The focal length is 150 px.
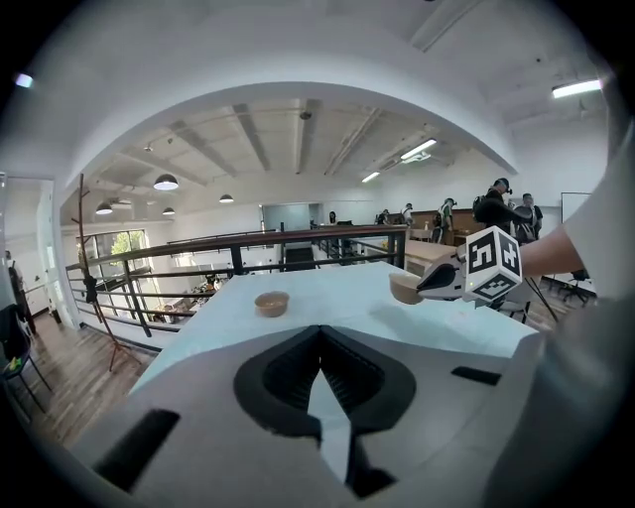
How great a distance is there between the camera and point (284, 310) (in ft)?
1.536

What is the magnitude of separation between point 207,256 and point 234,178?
3.603 m

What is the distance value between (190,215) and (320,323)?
23.982ft

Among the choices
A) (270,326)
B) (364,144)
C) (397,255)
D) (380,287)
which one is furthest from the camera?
(364,144)

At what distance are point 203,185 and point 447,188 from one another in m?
8.636

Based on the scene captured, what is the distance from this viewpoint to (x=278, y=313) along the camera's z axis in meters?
0.449

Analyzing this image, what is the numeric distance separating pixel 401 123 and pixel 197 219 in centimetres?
759.7

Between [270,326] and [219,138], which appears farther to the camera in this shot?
[219,138]

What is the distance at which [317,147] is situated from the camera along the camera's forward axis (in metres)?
4.276

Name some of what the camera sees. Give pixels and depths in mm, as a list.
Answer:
- dark metal railing (238,244): 948 mm

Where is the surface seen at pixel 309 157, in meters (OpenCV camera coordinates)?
(-0.281, -3.456, 4.884)

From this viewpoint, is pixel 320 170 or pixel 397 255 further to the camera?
pixel 320 170

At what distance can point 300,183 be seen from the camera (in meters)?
5.548

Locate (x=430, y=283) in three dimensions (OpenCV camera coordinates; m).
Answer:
(0.237, 0.065, 0.266)

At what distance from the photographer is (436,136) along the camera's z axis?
245.6 centimetres

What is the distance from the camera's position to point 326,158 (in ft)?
16.422

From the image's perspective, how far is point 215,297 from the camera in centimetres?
58.3

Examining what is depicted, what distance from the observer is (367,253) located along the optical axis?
6.874ft
